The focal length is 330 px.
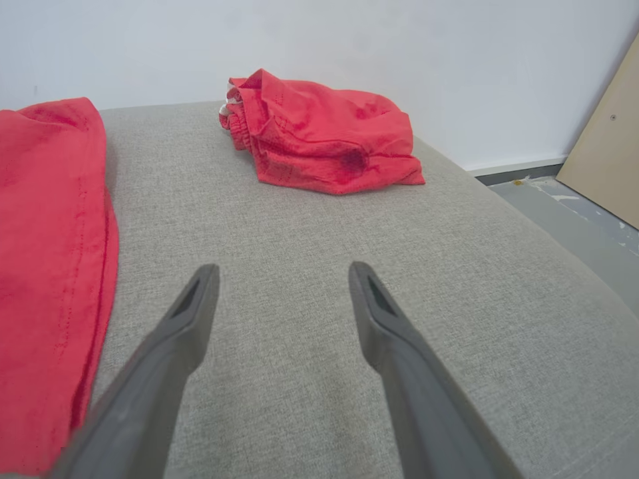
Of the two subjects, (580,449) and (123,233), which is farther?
(123,233)

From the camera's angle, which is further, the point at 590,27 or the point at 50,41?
the point at 590,27

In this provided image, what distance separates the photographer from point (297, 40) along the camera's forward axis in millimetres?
580

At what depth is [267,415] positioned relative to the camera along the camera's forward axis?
0.13 meters

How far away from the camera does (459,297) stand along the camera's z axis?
0.20 meters

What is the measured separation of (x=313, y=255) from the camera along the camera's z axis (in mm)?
209

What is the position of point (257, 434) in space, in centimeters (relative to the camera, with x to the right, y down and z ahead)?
(-2.6, 8.1, 12.8)

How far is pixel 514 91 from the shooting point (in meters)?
0.79

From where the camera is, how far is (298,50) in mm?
589

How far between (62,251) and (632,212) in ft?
3.71

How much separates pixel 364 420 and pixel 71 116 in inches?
12.66

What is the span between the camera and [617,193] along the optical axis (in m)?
0.86

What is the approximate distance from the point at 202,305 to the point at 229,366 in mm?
71

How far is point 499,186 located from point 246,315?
97.1cm

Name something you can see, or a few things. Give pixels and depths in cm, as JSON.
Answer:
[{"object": "floor", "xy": [610, 238], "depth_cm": 79.8}]

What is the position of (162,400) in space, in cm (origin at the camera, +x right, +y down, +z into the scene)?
(-3.3, 3.4, 6.4)

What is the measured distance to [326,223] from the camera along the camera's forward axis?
23.3cm

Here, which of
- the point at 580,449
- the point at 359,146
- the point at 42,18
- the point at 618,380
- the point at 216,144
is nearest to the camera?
the point at 580,449
